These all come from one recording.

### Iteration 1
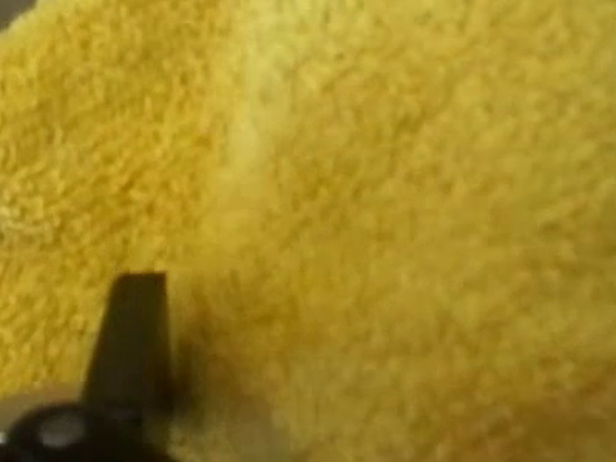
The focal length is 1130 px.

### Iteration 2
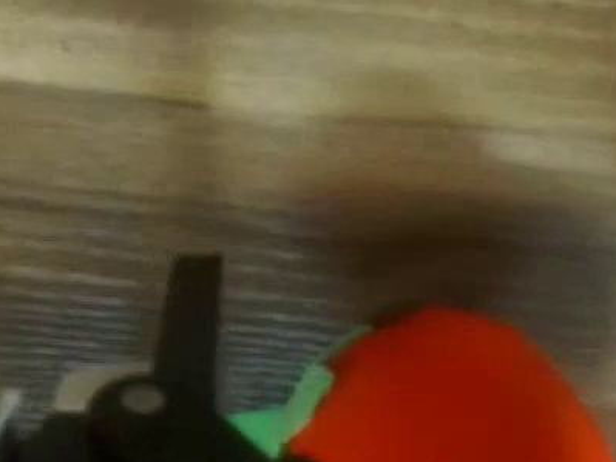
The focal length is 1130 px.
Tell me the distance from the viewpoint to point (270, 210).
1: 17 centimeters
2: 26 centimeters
1

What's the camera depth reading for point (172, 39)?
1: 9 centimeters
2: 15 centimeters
2

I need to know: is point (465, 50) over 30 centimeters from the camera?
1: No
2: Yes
1

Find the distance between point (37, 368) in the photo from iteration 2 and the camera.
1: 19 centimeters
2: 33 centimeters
1

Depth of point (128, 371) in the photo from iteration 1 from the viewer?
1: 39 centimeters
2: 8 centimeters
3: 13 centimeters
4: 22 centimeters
3

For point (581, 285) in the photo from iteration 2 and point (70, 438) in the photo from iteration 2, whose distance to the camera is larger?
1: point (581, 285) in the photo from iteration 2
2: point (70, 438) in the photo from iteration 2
1

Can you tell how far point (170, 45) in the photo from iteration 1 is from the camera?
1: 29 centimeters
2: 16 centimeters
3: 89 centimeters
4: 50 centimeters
2

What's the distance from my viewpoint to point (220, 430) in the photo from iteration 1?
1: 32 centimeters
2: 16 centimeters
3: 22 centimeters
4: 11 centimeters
2

